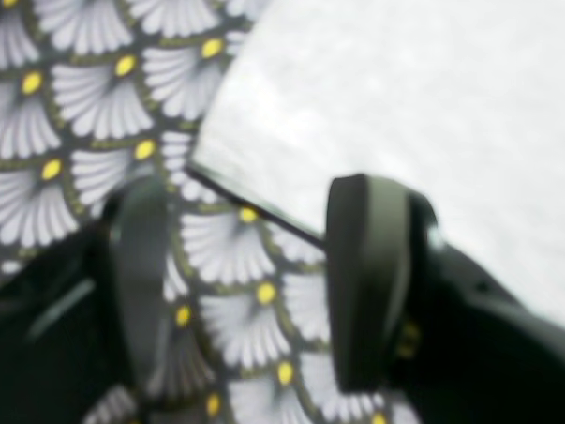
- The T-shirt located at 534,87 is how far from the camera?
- About 19.0 cm from the camera.
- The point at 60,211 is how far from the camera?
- About 15.2 cm from the camera.
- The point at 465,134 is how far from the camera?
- About 18.3 cm from the camera.
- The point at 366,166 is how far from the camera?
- About 17.5 cm from the camera.
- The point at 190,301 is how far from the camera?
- About 16.0 cm from the camera.
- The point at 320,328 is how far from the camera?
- About 16.9 cm from the camera.
